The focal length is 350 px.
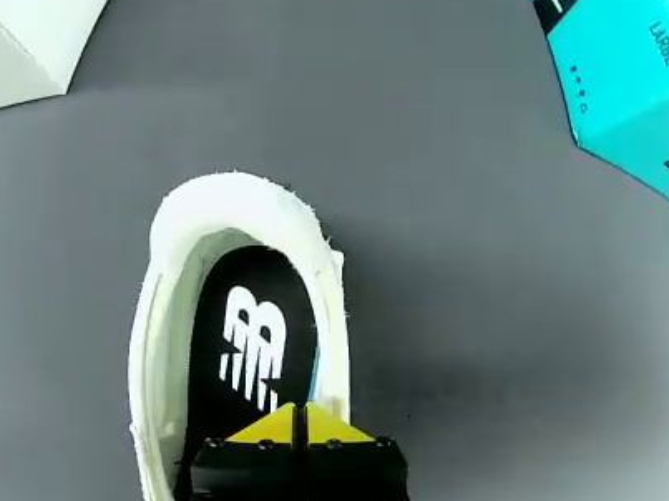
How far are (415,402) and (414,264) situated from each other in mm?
86

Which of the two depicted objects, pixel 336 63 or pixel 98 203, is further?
pixel 336 63

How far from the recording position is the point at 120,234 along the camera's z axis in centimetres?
18.0

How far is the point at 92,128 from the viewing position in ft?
0.60

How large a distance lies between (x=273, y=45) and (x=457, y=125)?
13.8 cm

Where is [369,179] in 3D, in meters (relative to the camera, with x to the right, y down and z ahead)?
(0.021, -0.043, 0.208)

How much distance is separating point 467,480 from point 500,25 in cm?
38.1

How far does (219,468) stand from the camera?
0.06 m

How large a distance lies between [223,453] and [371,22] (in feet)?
0.91

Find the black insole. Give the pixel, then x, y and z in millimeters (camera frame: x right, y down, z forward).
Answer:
(251,340), at (-36, 40, 147)

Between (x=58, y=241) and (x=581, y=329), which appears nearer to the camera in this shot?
(x=58, y=241)

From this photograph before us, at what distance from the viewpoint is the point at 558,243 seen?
0.754 ft

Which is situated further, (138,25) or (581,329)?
(581,329)

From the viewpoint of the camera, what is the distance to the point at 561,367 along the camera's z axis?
22.2 cm

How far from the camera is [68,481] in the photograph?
0.15 m

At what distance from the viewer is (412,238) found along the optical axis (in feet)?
0.69

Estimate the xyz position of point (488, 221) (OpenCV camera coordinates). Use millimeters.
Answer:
(104, -21, 220)

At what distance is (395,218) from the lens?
0.21 meters
